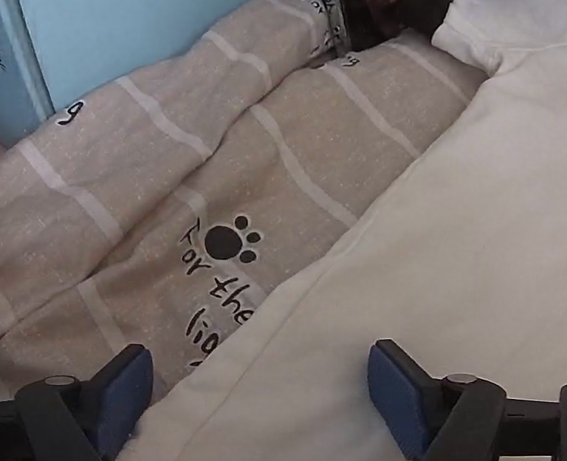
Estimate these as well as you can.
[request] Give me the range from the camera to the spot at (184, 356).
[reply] I'd say 6.3 inches.
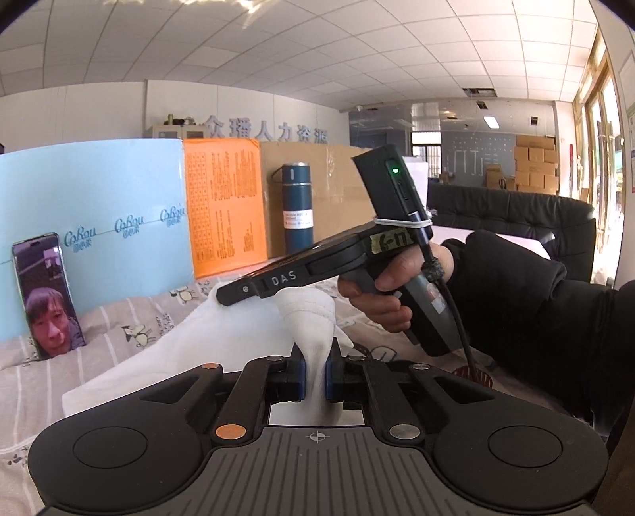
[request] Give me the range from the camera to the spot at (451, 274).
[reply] I'd say 10.3 inches.
